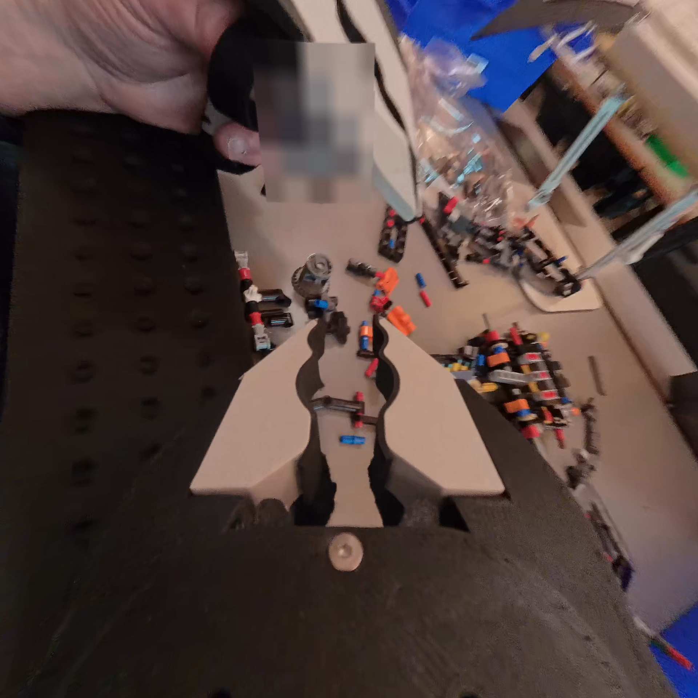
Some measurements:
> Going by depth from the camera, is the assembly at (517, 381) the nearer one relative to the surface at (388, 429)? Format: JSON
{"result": false}
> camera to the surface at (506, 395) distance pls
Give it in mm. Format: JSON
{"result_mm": 259}
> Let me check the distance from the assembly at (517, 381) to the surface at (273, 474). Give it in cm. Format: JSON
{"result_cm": 23.4}
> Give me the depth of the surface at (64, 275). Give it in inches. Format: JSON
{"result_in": 5.6}
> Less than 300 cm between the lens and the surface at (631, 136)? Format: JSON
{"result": true}
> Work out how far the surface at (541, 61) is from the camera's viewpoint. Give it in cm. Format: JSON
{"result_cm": 50.1}
